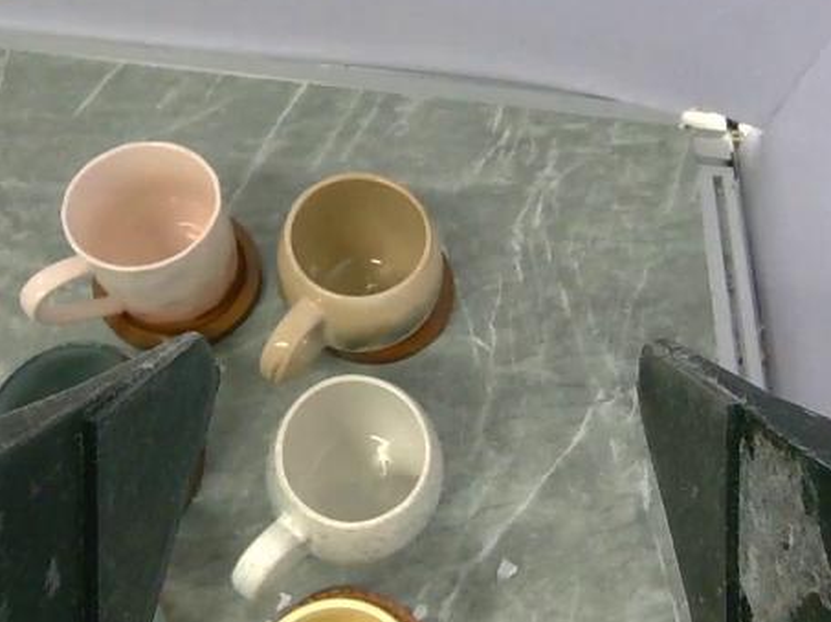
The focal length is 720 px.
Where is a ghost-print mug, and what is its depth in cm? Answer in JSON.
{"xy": [354, 463], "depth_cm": 43.6}
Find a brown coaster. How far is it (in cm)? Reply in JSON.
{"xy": [224, 320], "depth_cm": 47.4}
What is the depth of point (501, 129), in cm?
58.8
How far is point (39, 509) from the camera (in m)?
0.088
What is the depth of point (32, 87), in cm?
56.4
